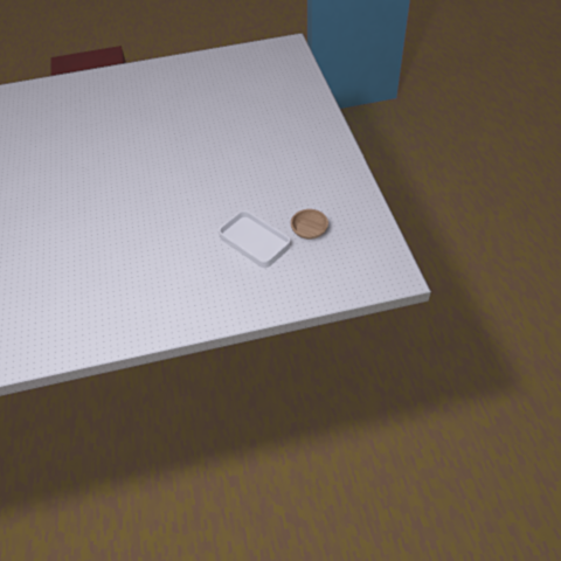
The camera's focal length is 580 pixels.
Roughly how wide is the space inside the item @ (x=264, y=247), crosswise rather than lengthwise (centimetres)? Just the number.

7.0

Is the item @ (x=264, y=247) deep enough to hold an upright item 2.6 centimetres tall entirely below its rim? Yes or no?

no

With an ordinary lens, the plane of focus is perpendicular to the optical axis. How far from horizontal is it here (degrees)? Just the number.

38

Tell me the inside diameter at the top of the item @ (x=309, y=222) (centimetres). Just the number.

6.2

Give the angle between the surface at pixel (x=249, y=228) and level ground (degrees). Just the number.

1

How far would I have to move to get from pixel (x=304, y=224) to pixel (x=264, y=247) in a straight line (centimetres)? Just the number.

9.1

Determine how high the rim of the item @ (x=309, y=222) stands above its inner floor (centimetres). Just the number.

1.7

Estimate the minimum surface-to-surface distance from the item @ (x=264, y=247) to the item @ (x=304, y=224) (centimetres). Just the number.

1.7

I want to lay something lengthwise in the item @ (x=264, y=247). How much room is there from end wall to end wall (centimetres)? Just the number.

11.9

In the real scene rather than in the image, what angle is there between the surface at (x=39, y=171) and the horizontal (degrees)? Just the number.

0

